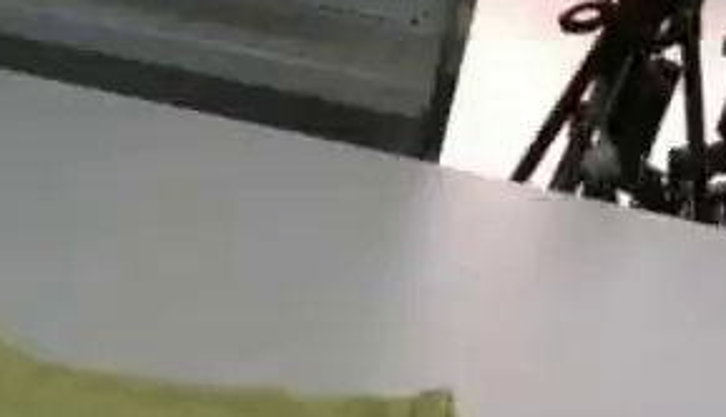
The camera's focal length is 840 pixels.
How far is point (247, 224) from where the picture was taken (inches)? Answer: 16.6
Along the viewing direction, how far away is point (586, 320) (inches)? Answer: 15.5
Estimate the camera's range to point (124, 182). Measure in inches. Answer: 17.4
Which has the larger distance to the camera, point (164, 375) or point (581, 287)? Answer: point (581, 287)
